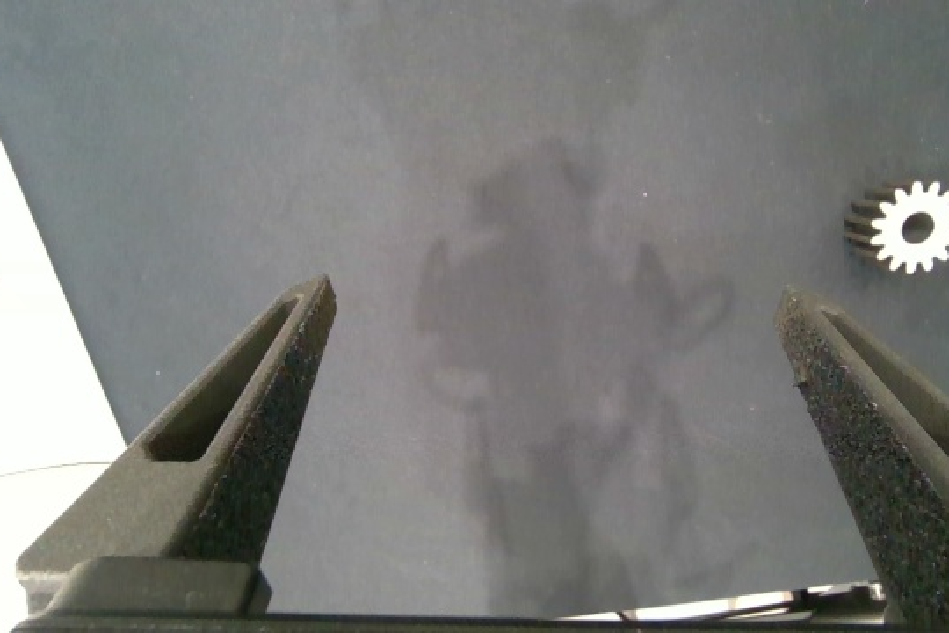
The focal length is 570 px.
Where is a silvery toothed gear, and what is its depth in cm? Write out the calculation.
Pixel: (904, 222)
Edges: (905, 183), (905, 271)
Span in pixels = 271 - 183 = 88 px
Actual span: about 4.1 cm
Depth = focal length * actual span / span in pixels = 570 * 4.1 / 88 = 26.6 cm
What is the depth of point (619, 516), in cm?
33.9
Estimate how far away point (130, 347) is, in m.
0.319
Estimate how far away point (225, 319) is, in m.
0.314
